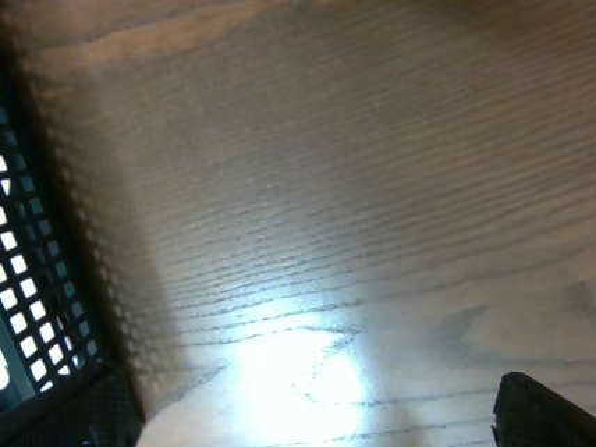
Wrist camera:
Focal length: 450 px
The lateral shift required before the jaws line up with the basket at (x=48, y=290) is 0.135 metres to the left.
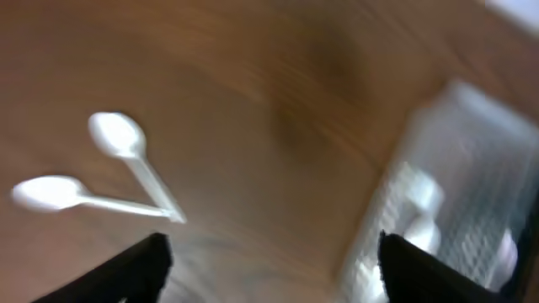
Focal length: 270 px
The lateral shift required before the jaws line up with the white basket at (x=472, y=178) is 0.309 metres to the right.
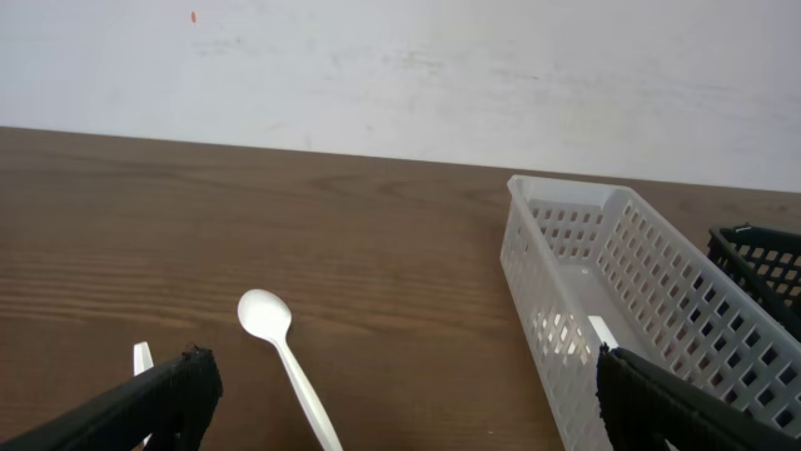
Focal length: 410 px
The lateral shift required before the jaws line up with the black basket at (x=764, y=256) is 0.326 metres to the right.
